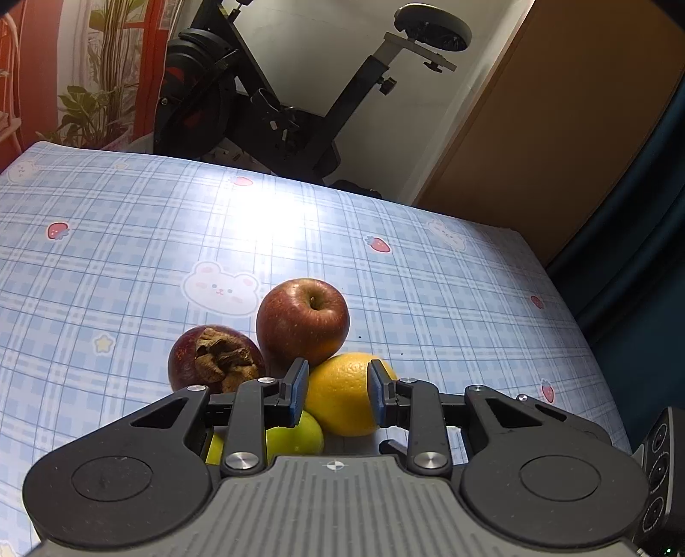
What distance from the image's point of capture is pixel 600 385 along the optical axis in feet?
1.16

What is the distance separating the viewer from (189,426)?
7.1 cm

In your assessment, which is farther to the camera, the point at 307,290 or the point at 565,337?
the point at 565,337

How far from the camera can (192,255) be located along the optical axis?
26.4 centimetres

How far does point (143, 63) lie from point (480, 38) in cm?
101.1

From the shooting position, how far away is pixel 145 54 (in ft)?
1.98

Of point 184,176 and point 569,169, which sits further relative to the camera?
point 569,169

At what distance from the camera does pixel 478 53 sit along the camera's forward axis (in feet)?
2.24

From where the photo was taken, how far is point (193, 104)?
863mm

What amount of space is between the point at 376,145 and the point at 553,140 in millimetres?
799

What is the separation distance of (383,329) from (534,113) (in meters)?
0.46

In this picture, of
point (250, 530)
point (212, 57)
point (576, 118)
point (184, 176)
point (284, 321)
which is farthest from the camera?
point (212, 57)

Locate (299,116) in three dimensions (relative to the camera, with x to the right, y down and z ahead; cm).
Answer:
(-10.3, -49.8, 81.5)

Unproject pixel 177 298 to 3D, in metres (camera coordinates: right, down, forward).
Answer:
(-0.125, 0.006, 0.232)

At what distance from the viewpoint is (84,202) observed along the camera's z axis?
0.25 meters

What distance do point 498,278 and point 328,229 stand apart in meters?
0.25

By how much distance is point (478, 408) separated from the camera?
8.2 centimetres

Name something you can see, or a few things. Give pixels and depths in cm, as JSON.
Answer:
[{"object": "wooden cabinet", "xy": [535, 142], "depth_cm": 43.6}, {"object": "exercise bike", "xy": [274, 99], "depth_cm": 71.6}, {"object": "dark purple mangosteen", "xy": [214, 360], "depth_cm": 15.8}, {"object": "red apple", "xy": [303, 319], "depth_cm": 19.5}]
